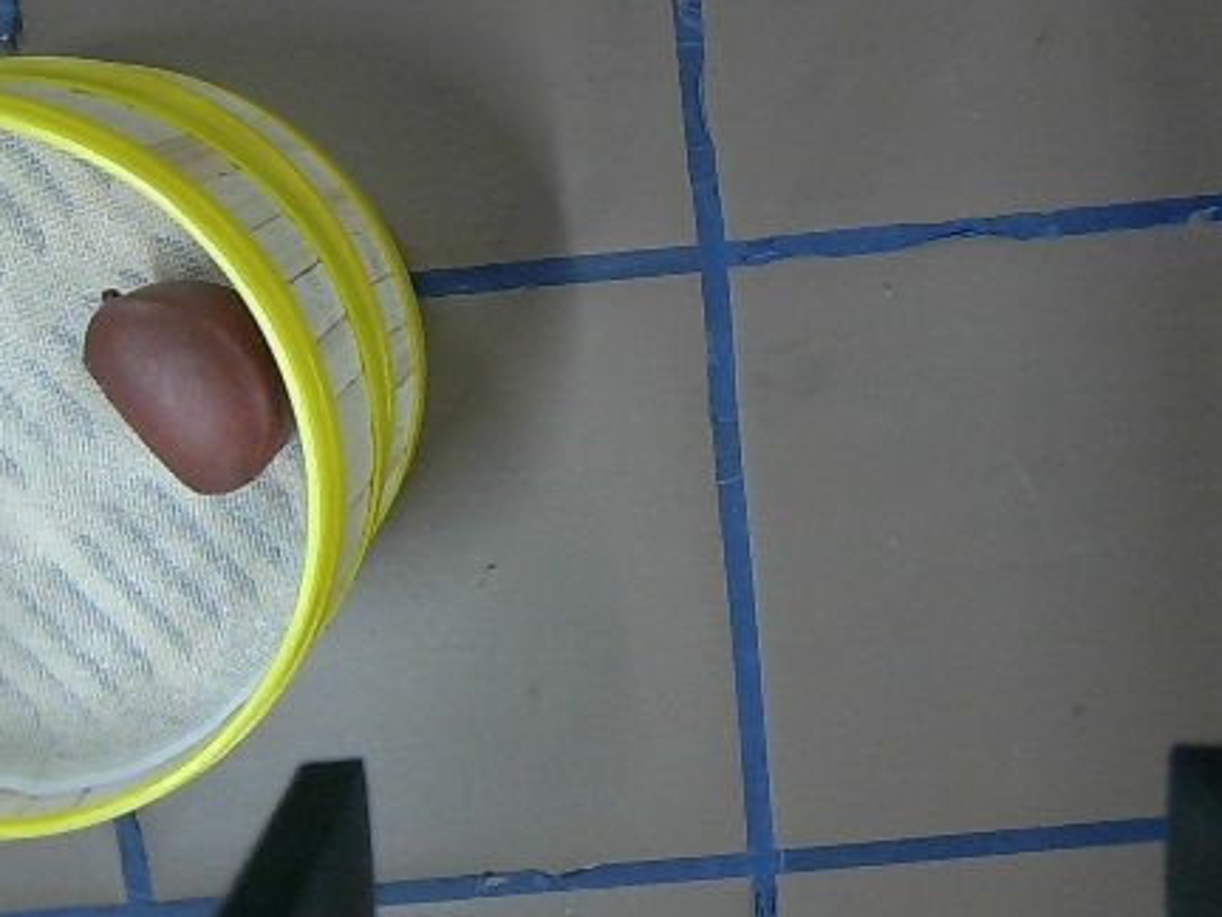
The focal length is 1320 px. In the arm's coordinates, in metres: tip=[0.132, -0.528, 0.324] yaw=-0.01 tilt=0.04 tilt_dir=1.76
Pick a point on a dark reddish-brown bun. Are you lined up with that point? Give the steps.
Dark reddish-brown bun: at (190, 386)
Going straight down, the gripper lands at: (704, 398)
Offset right in the picture ≈ -0.147 m
Offset up in the picture ≈ 0.023 m
Picture right, in the arm's axes = (cos(yaw), sin(yaw)) = (cos(-0.01), sin(-0.01)) = (1.000, -0.010)
Picture up, in the arm's axes = (-sin(yaw), cos(yaw)) = (0.010, 1.000)
Move = offset right × picture right + offset up × picture up = -0.147 × (1.000, -0.010) + 0.023 × (0.010, 1.000) = (-0.147, 0.024) m
Goal = tip + move = (0.132, -0.528) + (-0.147, 0.024) = (-0.015, -0.504) m
Distance to move = √((-0.147)² + 0.024²) = 0.149 m
Lined up (within 0.02 m)? 0.149 ≥ 0.02, so no
